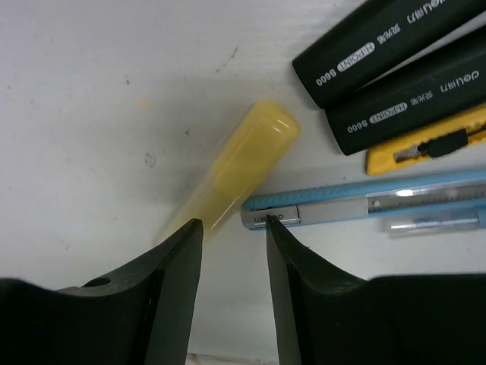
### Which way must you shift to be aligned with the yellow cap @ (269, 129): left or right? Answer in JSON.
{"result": "right"}

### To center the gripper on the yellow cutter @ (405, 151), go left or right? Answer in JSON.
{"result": "right"}

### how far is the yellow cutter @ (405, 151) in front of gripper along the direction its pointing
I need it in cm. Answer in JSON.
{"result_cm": 1.6}

